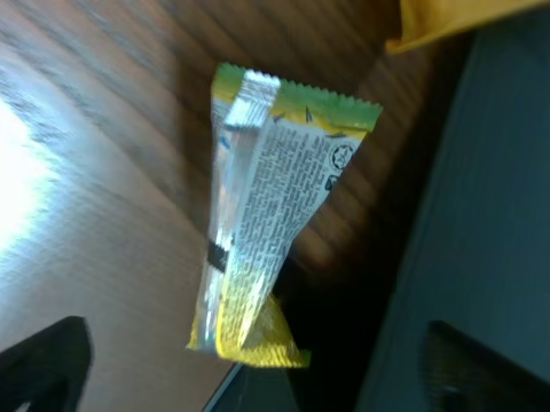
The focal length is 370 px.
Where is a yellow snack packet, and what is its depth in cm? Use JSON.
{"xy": [291, 127], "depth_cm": 12.2}
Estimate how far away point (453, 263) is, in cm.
13.8
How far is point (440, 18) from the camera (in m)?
0.125
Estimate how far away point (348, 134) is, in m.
0.123
